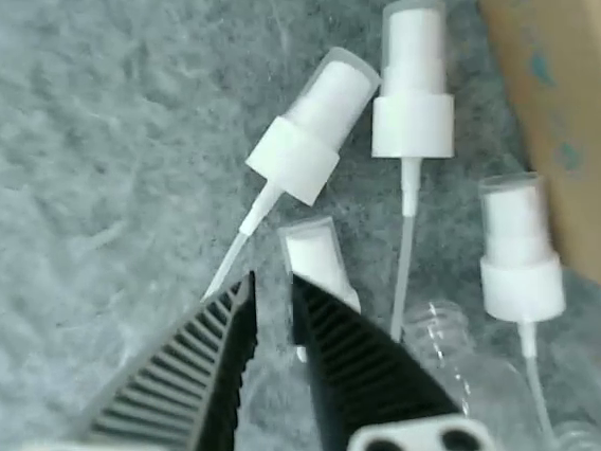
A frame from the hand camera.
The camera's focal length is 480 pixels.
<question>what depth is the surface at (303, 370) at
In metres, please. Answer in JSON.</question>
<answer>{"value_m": 0.161}</answer>
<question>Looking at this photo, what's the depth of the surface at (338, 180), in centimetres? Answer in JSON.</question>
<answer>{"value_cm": 15.4}</answer>
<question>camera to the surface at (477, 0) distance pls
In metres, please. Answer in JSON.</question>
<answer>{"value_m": 0.144}</answer>
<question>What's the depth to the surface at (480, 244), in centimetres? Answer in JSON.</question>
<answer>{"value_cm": 15.5}</answer>
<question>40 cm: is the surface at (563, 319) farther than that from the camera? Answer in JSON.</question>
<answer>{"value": false}</answer>
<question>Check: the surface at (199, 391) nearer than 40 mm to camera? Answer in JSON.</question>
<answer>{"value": false}</answer>
